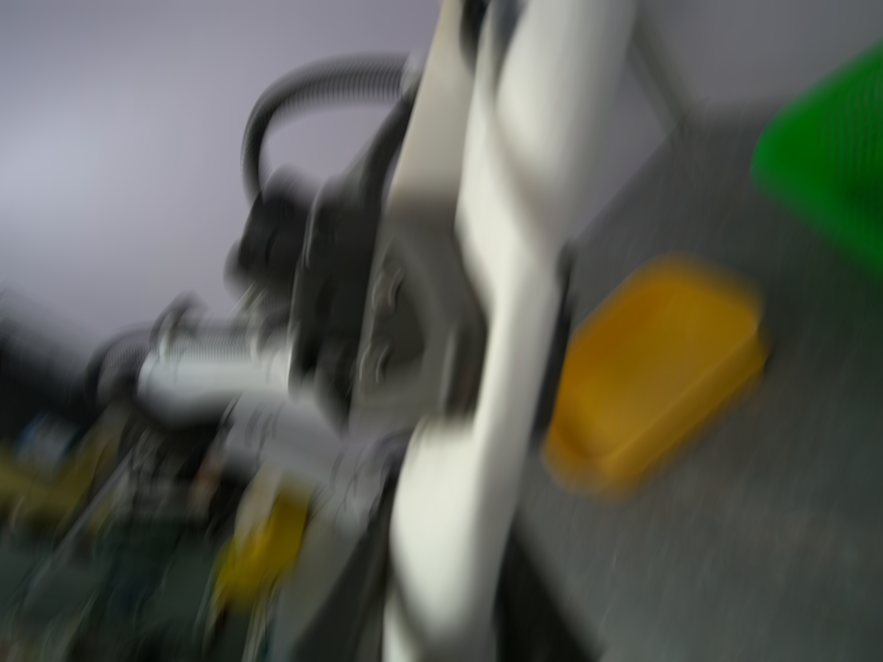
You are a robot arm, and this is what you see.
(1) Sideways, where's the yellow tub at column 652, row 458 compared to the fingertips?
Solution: The left-right offset of the yellow tub at column 652, row 458 with respect to the end effector is 0.212 meters to the right.
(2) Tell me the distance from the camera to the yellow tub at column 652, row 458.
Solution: The camera is separated from the yellow tub at column 652, row 458 by 0.370 meters.
